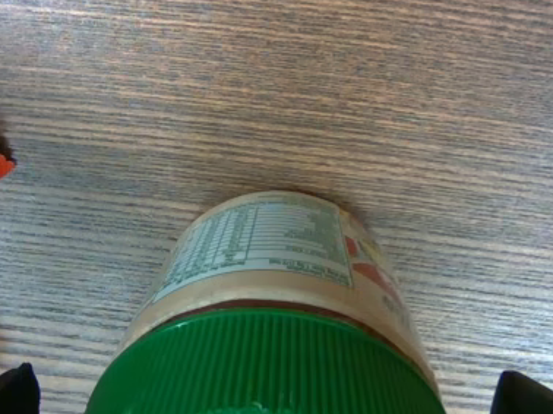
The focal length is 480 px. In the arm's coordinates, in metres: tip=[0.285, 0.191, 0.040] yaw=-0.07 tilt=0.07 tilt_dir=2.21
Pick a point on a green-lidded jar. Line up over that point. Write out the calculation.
Green-lidded jar: pixel (266, 388)
Spot straight below the gripper: (273, 272)
Gap right in the image ≈ 0.001 m
Gap up in the image ≈ 0.022 m, after correcting for the viewing angle (in raw pixels, the point is below the landing spot)
Image right, in the arm's axes = (cos(yaw), sin(yaw)) = (cos(-0.07), sin(-0.07)) = (0.998, -0.070)
Image up, in the arm's axes = (-sin(yaw), cos(yaw)) = (0.070, 0.998)
Move = gap right · image right + gap up · image up = 0.001 · (0.998, -0.070) + 0.022 · (0.070, 0.998) = (0.003, 0.022) m
New position = tip + move = (0.285, 0.191) + (0.003, 0.022) = (0.288, 0.213) m
Length of the move = √(0.003² + 0.022²) = 0.022 m
Lined up already (within 0.02 m)? 0.022 ≥ 0.02, so no
